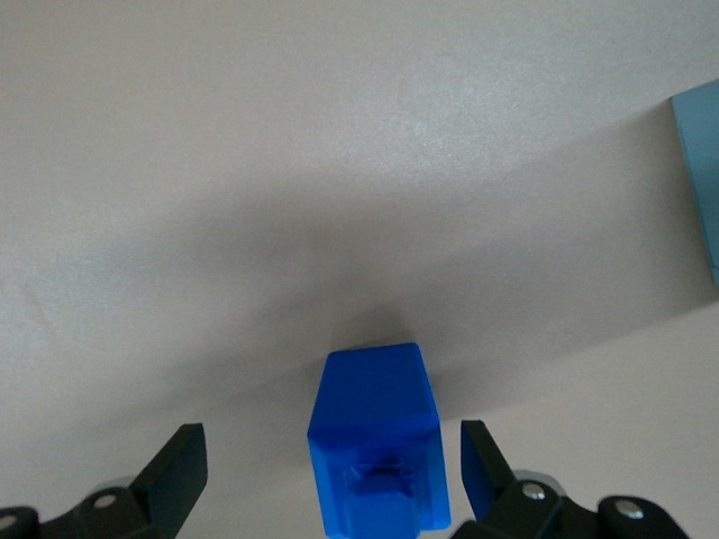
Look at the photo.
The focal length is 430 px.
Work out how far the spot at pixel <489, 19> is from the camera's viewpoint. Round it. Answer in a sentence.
The depth is 19 cm.
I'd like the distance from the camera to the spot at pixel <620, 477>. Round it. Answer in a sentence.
It's roughly 23 cm from the lens.
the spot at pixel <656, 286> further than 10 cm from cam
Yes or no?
yes
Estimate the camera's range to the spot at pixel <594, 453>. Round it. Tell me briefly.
Approximately 22 cm.
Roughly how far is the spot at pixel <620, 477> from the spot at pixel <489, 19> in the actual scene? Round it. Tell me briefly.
Around 24 cm.
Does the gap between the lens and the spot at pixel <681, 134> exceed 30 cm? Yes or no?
no
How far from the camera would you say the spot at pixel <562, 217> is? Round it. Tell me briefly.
About 20 cm from the camera.
